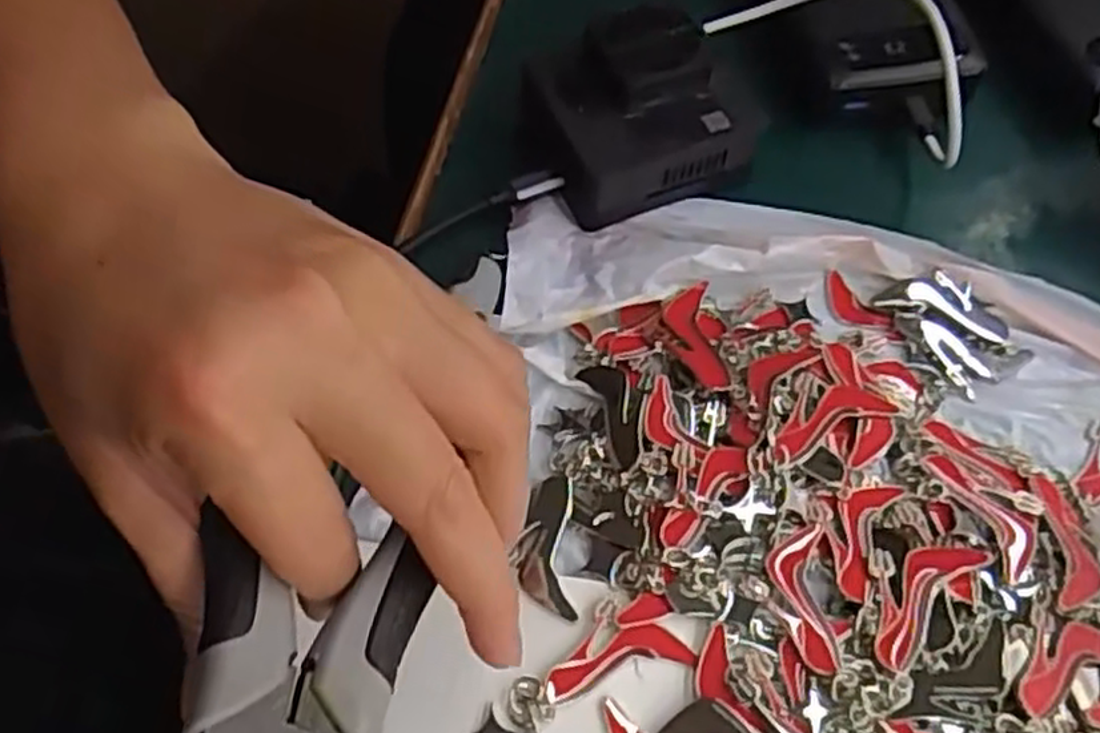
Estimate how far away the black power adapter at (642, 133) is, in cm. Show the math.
Opposite edges: (551, 178), (728, 63)
Real size ≈ 8.3 cm
Apparent size = √((728 - 551)² + (178 - 63)²) = 211 px
Focal length ≈ 910 px
Distance = focal length · real size / apparent size = 910 · 8.3 / 211 = 35.8 cm
